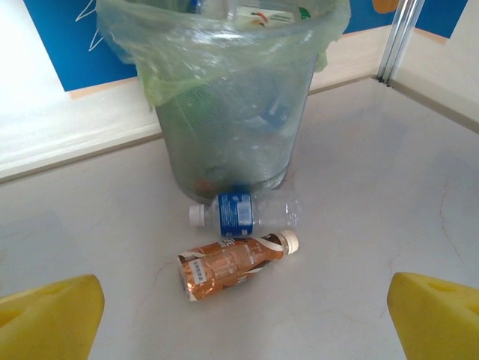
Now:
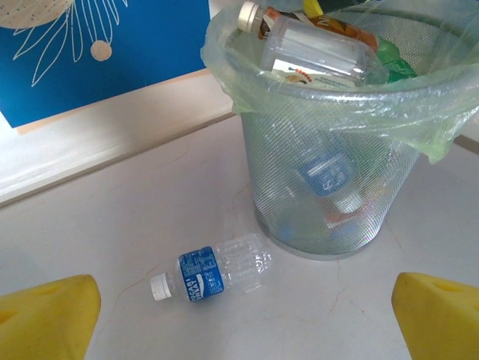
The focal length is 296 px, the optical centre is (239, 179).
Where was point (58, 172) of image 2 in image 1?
[100, 142]
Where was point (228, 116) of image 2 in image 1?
hidden
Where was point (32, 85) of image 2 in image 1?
[89, 50]
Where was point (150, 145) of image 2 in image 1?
hidden
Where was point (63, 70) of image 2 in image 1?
hidden
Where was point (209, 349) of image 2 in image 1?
[252, 337]
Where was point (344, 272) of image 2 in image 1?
hidden
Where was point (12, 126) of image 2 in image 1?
[65, 90]
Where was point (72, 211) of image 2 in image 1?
[113, 182]
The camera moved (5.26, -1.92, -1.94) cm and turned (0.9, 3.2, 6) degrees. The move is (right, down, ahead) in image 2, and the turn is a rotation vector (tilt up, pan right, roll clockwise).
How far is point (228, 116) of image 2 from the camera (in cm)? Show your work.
In image 1: hidden, so can't triangulate
Depth ≈ 75.5 cm
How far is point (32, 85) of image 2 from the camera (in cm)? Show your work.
In image 1: (89, 50)
Lens distortion: small
With the camera's turn undone = (89, 50) rotated by (-0.9, -3.2, -6) degrees = (56, 69)
Parallax in x = 56 - 32 = 24 px
Pixels from centre = 56 - 239 = -183 px
Depth = (focal length × move right - pixels from centre × move ahead) / parallax = (296 × 5.26 - (-183) × (-1.94)) / 24 = (1556.96 - 355.02) / 24 = 1201.94 / 24 = 50.1 cm
